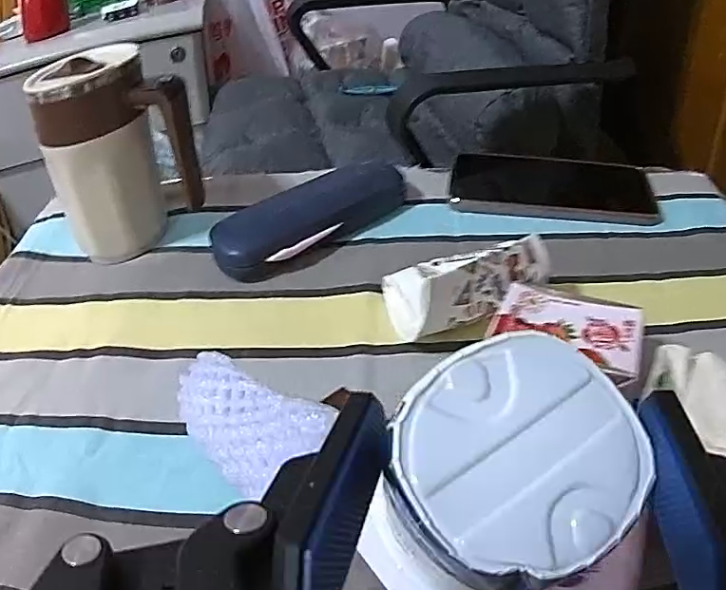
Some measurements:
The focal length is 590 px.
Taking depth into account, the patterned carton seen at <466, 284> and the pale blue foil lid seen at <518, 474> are 0.19 m apart.
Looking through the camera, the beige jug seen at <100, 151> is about 0.34 m away.
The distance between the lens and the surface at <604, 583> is 0.16 m.
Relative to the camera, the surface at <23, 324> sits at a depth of 0.35 m.
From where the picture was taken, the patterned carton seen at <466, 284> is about 0.28 m away.
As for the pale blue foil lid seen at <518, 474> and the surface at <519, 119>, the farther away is the surface at <519, 119>.
